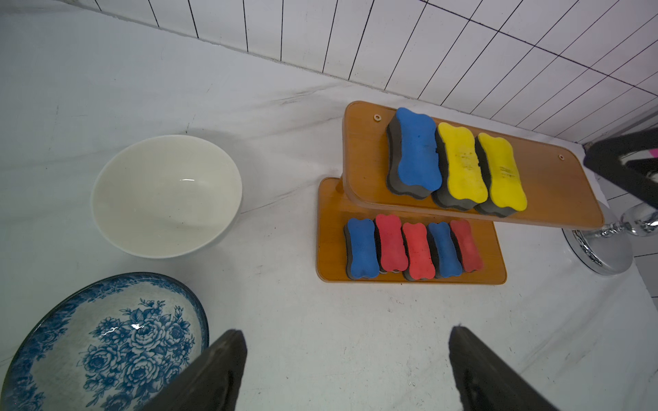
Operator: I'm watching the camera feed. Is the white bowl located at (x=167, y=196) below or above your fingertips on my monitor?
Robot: The white bowl located at (x=167, y=196) appears above the fingertips in the photo.
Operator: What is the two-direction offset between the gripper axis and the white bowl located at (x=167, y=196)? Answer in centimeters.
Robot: The sideways and vertical offset from the gripper's axis to the white bowl located at (x=167, y=196) is 19.7 cm left and 2.1 cm down.
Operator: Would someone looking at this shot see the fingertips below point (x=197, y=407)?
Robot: No.
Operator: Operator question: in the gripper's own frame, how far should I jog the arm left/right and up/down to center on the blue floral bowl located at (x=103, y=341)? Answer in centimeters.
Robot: Move the gripper 20.4 cm left and 9.8 cm down.
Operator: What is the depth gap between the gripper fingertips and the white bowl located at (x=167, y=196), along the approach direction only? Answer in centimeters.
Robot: 17.8 cm ahead.
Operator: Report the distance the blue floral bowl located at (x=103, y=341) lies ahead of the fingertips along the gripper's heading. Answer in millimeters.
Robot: 66 mm along the approach axis.
